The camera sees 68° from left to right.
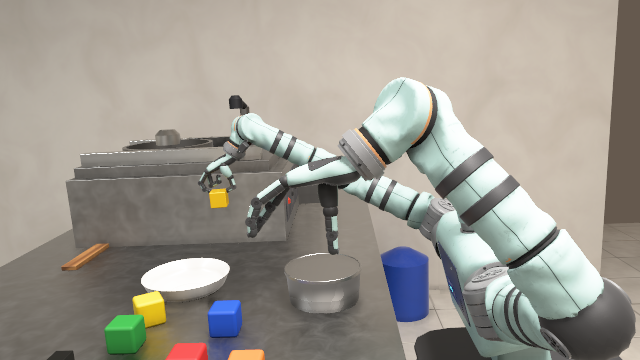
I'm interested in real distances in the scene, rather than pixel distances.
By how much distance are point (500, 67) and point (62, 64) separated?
288.3cm

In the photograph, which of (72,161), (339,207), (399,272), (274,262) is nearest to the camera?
(274,262)

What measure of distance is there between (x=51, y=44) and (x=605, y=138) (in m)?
3.709

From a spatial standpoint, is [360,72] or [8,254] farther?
[8,254]

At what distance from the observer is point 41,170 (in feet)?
10.904

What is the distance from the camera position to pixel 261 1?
3.051 m

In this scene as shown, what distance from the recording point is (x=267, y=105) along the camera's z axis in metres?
3.177

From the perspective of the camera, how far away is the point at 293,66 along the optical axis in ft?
10.241

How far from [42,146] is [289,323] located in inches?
113.75

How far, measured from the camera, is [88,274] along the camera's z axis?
152.4 centimetres

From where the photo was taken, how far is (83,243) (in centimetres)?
179.3

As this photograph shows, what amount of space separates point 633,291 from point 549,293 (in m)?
3.371

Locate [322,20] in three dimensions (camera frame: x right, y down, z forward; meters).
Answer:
(0.016, -1.024, 3.059)

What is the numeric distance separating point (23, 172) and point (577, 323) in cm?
369.1

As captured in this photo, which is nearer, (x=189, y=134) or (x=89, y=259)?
(x=89, y=259)

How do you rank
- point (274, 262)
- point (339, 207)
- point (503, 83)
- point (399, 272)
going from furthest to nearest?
1. point (503, 83)
2. point (399, 272)
3. point (339, 207)
4. point (274, 262)

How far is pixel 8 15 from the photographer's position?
3128 millimetres

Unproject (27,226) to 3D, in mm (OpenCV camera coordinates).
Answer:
(-2093, 333, 3408)

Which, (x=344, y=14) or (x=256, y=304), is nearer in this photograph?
(x=256, y=304)

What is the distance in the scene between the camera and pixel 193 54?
313.1 centimetres

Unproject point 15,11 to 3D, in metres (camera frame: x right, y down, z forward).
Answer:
(-1.995, -1.104, 3.121)

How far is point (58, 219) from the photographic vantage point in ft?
11.119

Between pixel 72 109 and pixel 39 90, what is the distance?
0.817ft
